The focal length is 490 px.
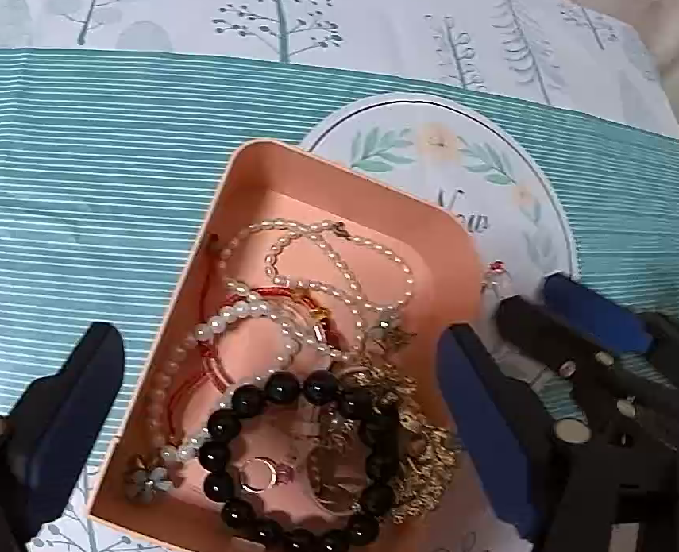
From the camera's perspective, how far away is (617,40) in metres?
0.412

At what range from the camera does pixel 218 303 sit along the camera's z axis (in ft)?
0.744

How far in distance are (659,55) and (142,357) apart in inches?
23.80

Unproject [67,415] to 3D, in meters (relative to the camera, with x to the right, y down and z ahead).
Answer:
(-0.048, 0.027, 0.077)

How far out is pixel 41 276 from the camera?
20.5 centimetres

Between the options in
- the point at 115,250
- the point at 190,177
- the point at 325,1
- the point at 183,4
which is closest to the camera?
the point at 115,250

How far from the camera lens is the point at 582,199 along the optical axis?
324 millimetres

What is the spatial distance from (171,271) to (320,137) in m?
0.114

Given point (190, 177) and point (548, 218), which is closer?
point (190, 177)

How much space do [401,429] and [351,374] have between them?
33 millimetres

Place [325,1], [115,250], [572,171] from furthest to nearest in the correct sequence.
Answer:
[572,171] → [325,1] → [115,250]

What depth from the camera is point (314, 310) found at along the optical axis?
0.233 metres

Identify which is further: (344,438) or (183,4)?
(183,4)

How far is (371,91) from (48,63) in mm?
200

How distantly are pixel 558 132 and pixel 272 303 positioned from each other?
25.5 cm

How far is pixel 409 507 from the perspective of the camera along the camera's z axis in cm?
19.1

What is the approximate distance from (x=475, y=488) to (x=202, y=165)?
0.231m

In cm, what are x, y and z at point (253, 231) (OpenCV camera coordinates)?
(-4.3, -2.2, 24.2)

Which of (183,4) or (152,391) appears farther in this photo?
(183,4)

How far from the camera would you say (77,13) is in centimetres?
24.1

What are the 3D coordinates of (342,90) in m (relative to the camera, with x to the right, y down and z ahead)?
(0.004, -0.112, 0.283)

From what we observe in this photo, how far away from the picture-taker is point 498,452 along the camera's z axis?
0.287 feet

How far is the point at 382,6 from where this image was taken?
12.37 inches
